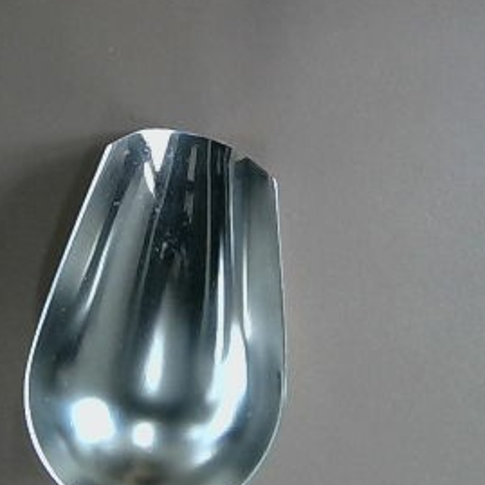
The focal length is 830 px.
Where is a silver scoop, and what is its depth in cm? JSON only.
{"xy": [157, 332], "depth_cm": 32.5}
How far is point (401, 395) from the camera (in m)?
0.364
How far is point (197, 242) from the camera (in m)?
0.331
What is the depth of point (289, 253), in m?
0.356
